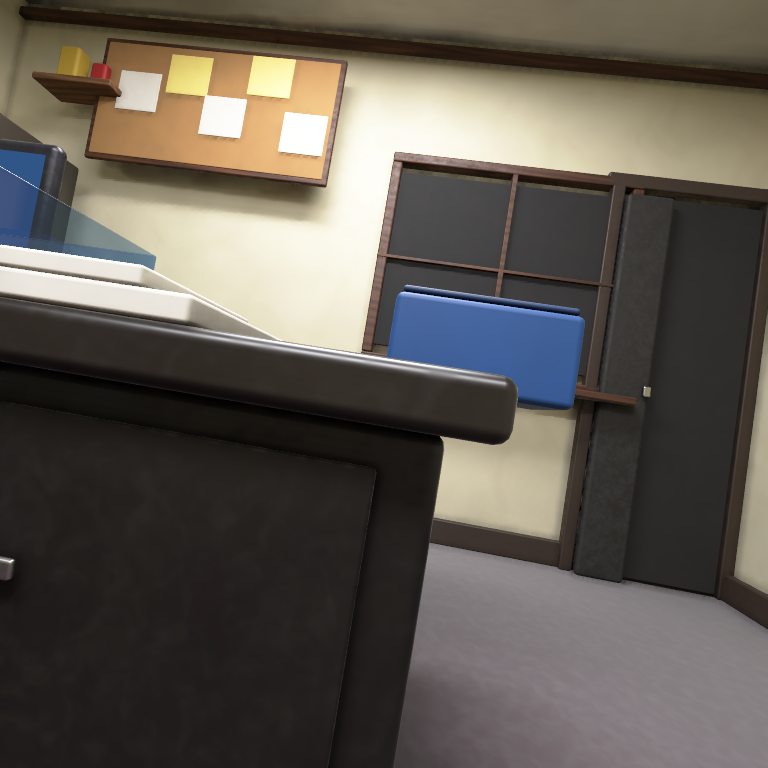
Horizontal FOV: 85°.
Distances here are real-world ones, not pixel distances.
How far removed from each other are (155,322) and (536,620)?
179.7cm

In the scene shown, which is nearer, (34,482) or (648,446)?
(34,482)

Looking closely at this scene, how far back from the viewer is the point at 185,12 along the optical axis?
8.762ft

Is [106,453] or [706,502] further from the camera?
[706,502]

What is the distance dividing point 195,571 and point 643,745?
51.19 inches

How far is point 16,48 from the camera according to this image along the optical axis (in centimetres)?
277.6

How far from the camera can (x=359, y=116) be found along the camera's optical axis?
8.480 ft

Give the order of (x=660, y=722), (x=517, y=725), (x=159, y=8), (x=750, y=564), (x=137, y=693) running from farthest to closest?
(x=159, y=8) > (x=750, y=564) > (x=660, y=722) > (x=517, y=725) > (x=137, y=693)

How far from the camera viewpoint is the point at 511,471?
239.9 centimetres

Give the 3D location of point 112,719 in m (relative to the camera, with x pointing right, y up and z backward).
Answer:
(-0.251, -0.310, -0.385)

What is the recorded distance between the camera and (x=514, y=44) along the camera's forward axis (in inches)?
98.95

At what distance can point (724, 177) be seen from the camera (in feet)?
7.870

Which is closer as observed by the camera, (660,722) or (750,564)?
(660,722)

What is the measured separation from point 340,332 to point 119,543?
2.175m

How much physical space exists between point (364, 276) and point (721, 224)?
2025 millimetres

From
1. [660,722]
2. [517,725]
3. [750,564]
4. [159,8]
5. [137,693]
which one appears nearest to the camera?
[137,693]

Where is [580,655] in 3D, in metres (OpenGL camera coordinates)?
(0.676, -0.935, -1.436)

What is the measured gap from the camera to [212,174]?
2637mm

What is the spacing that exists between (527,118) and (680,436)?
80.35 inches

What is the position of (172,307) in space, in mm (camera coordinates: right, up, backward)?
(-188, 68, -371)

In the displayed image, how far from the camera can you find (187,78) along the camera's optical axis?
2.485 m

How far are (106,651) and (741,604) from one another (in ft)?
9.158

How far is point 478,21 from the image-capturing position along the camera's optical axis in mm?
2405
